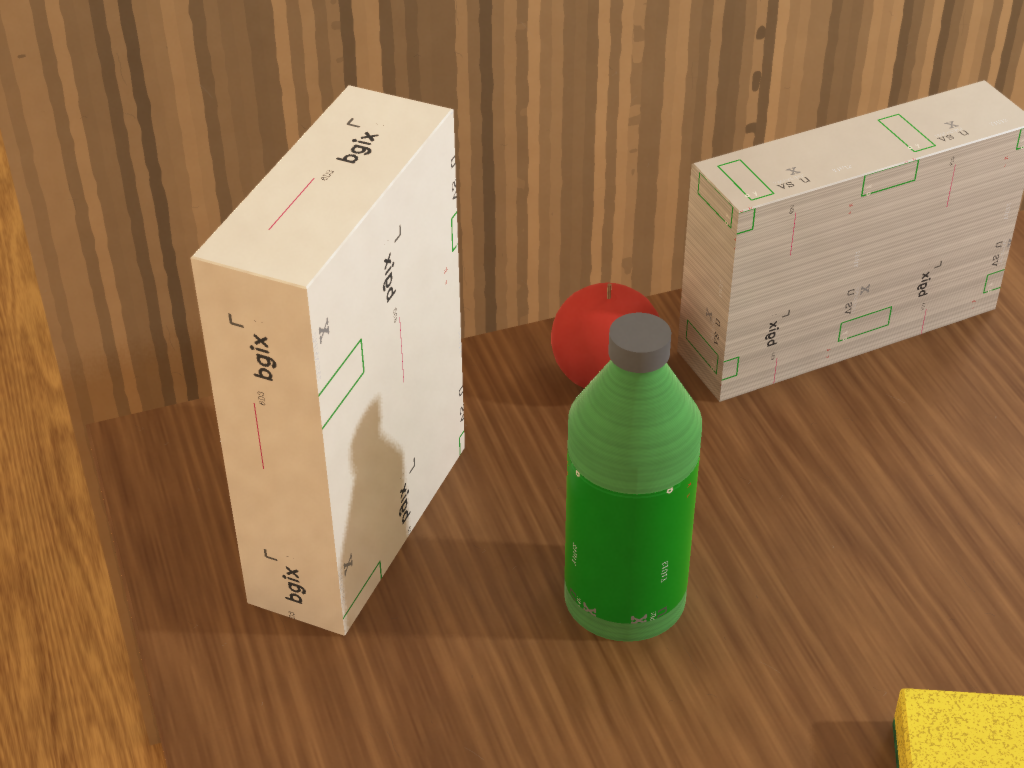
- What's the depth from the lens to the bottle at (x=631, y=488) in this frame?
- The bottle at (x=631, y=488) sits about 85.2 centimeters away.
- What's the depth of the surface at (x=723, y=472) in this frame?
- The surface at (x=723, y=472) sits about 102.7 centimeters away.
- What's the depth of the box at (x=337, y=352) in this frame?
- The box at (x=337, y=352) sits about 82.3 centimeters away.
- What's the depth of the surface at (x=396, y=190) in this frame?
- The surface at (x=396, y=190) sits about 83.9 centimeters away.
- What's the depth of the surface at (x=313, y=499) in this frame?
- The surface at (x=313, y=499) sits about 86.8 centimeters away.
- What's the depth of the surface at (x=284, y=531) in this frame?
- The surface at (x=284, y=531) sits about 89.5 centimeters away.
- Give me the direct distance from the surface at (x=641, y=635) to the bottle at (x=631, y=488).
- 11.4 centimeters
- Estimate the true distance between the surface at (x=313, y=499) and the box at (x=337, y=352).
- 8.8 centimeters or so.
